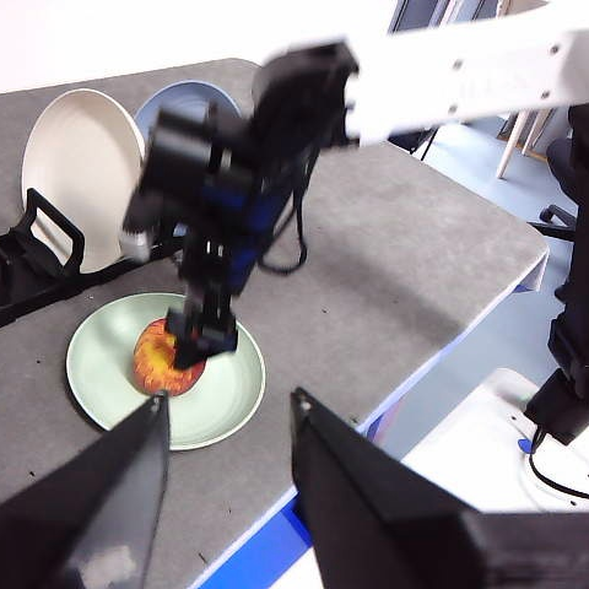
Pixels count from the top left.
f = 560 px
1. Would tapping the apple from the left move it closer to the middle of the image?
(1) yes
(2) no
1
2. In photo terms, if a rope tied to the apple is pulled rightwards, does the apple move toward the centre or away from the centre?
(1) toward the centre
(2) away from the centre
1
